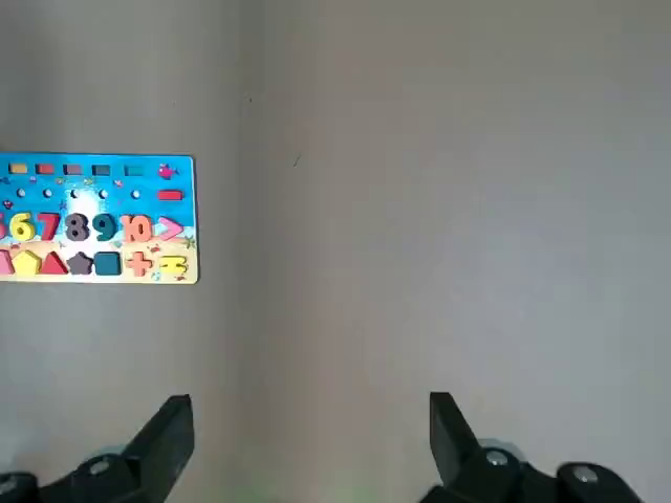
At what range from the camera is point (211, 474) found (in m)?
0.63

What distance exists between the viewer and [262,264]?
576mm

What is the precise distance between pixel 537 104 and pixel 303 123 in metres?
0.31

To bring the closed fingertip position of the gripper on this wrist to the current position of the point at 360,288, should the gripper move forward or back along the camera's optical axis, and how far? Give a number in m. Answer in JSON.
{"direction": "forward", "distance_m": 0.427}

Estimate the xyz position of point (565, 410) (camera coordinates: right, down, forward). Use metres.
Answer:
(0.348, 0.239, 0.613)

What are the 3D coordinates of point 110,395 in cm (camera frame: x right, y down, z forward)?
(-34.1, 21.5, 60.7)

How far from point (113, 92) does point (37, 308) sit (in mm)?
328

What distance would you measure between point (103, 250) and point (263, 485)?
43.2cm

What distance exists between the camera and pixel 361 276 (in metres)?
0.58

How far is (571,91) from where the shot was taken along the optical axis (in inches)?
20.98

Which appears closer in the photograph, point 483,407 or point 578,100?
point 578,100

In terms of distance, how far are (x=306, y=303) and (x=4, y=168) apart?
0.45m

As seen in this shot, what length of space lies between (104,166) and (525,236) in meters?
0.59

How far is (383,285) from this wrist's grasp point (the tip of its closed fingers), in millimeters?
432

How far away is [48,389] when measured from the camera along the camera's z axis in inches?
23.81

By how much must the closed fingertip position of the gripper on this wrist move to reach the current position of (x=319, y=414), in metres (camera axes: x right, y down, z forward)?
(-0.018, 0.189, 0.457)

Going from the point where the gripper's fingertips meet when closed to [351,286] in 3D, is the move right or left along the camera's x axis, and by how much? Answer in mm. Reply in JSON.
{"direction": "right", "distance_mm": 30}

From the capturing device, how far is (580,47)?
0.52 m

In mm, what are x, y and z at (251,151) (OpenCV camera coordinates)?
(-116, -138, 550)

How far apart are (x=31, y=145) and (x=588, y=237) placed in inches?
30.53

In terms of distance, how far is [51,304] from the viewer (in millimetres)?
582

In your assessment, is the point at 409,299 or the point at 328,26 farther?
the point at 409,299

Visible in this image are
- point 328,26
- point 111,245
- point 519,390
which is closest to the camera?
point 328,26

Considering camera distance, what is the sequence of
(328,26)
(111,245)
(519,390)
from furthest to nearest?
(519,390) → (111,245) → (328,26)

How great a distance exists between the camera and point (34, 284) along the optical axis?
0.58 m

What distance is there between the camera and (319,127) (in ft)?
1.79

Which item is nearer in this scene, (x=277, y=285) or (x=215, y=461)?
(x=277, y=285)
